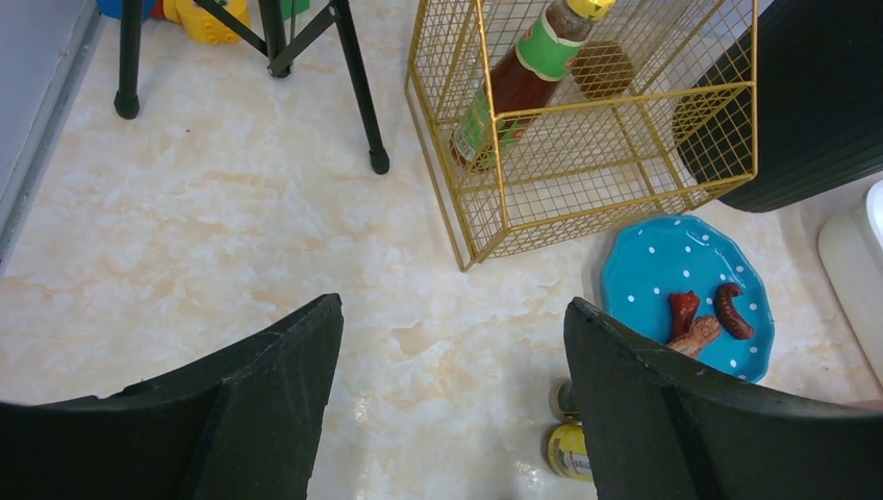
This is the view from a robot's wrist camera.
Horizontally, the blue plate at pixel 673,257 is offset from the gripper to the right.
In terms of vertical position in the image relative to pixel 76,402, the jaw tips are further up.
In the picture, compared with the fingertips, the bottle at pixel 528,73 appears higher.
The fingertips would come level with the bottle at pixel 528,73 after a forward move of 0.216 meters.
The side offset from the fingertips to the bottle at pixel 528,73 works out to 0.055 meters to the right.
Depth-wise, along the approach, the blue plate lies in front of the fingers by 0.225 meters.
